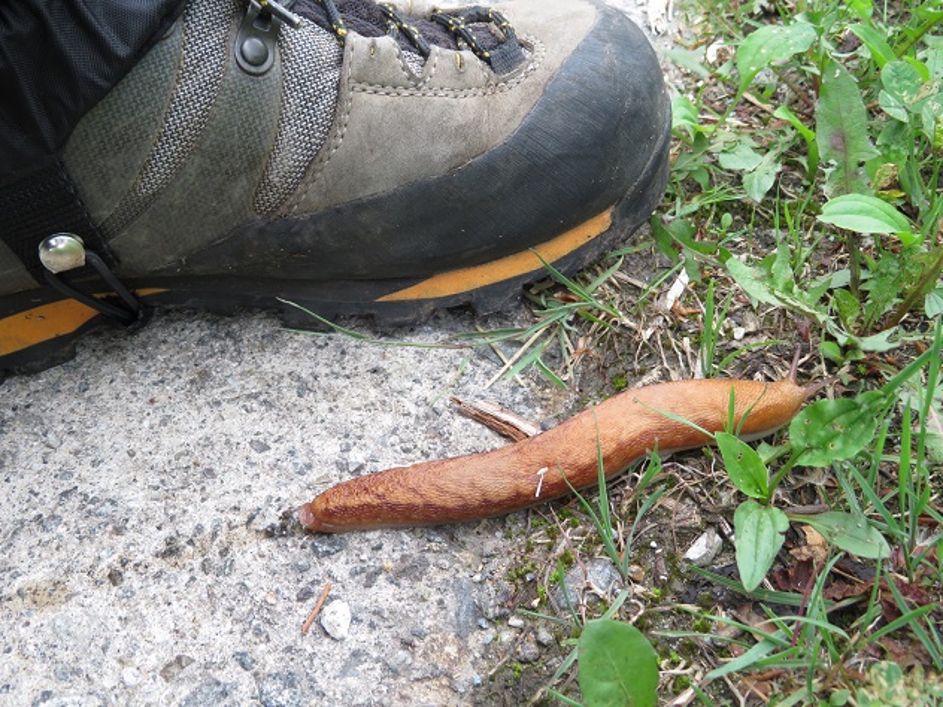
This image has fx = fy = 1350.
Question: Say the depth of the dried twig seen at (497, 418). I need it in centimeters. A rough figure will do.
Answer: 40

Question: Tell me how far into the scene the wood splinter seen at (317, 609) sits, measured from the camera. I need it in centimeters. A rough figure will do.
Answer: 36

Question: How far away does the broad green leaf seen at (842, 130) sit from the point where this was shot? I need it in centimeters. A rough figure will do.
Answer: 42

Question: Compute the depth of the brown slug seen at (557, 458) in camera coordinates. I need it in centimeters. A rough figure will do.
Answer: 37

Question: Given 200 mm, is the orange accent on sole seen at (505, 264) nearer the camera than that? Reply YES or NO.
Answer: NO

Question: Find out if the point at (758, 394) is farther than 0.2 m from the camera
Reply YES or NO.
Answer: YES

